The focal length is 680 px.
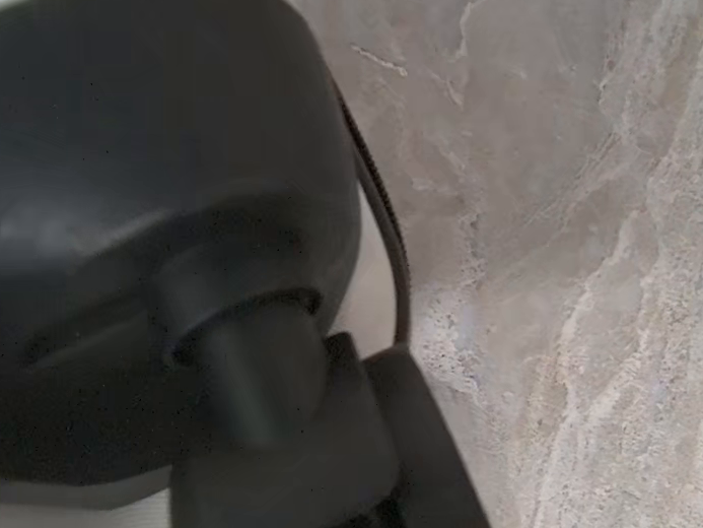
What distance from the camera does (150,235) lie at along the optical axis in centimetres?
9.3

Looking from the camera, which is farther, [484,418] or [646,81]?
[646,81]

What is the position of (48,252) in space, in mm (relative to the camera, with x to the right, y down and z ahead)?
(-35, 0, 92)

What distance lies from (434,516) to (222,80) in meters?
0.06

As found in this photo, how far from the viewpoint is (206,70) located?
99 millimetres

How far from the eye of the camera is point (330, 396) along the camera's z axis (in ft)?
0.33

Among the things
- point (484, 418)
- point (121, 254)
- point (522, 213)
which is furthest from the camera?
point (522, 213)

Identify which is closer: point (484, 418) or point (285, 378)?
point (285, 378)

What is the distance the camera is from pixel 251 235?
100mm

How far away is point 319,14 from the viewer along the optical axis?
34.4 cm

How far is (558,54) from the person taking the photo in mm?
328

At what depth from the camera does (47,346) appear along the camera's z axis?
98 mm

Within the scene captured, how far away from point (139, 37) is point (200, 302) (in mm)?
30

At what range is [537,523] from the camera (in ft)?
0.88

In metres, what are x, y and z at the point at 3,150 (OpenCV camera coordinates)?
(-0.039, -0.011, 0.093)

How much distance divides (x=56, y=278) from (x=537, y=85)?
272 millimetres

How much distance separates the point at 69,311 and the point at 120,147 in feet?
0.07

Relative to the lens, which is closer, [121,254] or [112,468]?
[121,254]

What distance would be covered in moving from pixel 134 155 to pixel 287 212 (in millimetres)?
19

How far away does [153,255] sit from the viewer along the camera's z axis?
95 mm

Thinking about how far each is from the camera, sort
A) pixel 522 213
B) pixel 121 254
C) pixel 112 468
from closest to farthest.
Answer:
pixel 121 254, pixel 112 468, pixel 522 213

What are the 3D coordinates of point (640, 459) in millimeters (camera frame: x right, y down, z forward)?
(125, 78, 271)
